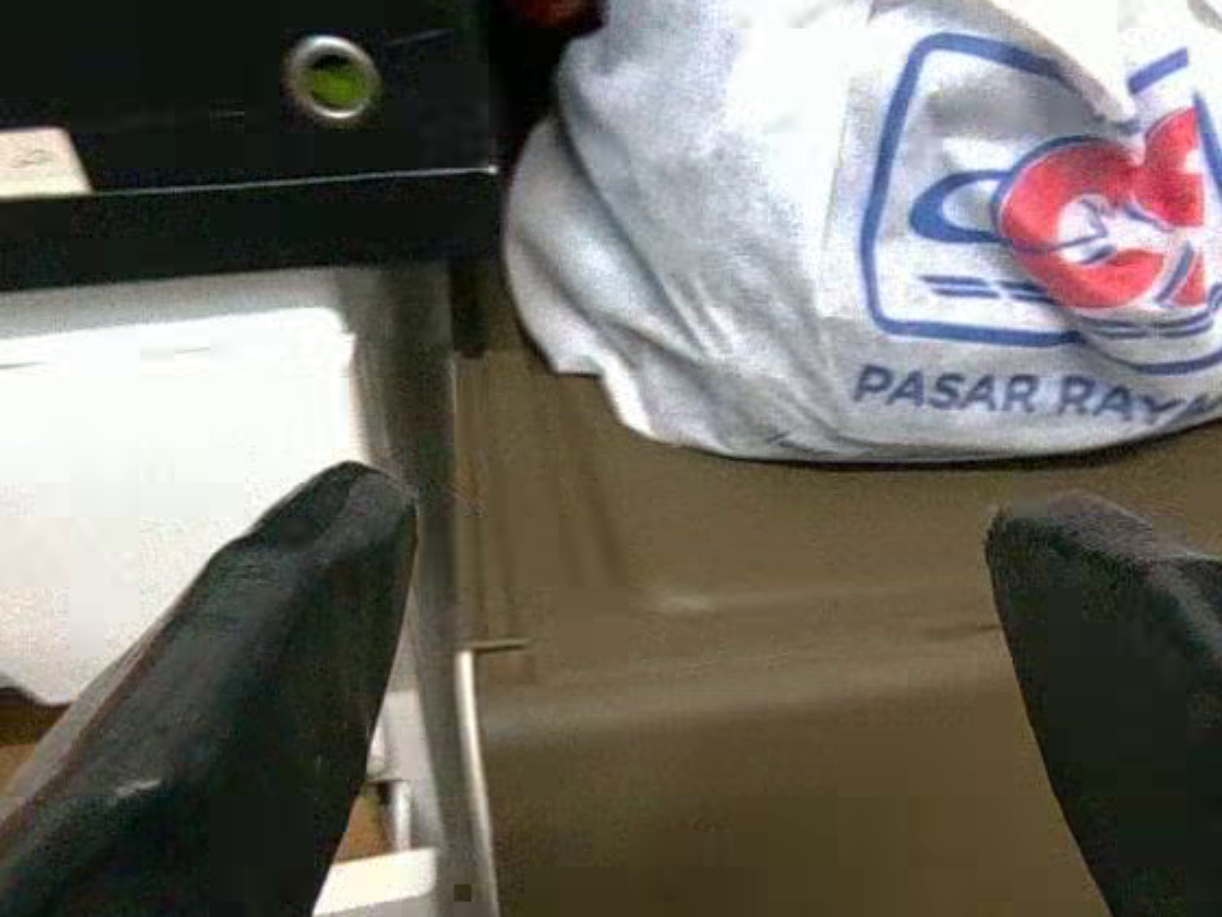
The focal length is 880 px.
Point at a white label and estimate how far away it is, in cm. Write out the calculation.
Position in the image: (14, 164)
Opposite edges: (7, 132), (11, 198)
Span in pixels = √((11 − 7)² + (198 − 132)²) = 66 px
Physical span ≈ 1.9 cm
Depth = focal length × physical span ÷ span in pixels = 880 × 1.9 ÷ 66 = 25.3 cm
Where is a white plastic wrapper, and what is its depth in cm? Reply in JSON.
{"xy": [849, 208], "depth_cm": 29.7}
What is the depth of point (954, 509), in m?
0.318
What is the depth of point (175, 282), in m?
0.311
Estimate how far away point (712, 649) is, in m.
0.237
